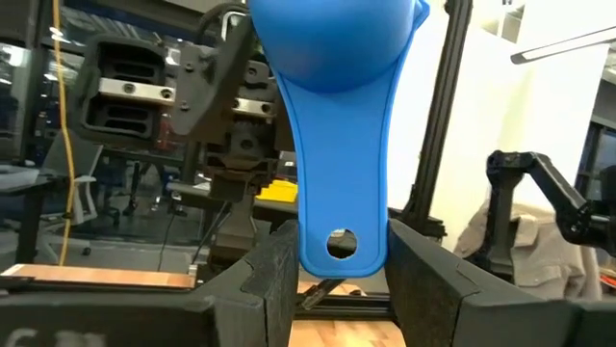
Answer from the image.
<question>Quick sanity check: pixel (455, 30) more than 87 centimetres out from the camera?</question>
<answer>No</answer>
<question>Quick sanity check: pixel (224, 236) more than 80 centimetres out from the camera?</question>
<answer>No</answer>
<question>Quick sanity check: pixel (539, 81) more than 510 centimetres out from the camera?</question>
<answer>No</answer>
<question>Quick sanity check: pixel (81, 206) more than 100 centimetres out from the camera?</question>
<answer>Yes</answer>
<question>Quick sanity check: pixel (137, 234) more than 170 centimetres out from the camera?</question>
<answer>Yes</answer>
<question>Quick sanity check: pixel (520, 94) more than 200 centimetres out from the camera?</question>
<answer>Yes</answer>
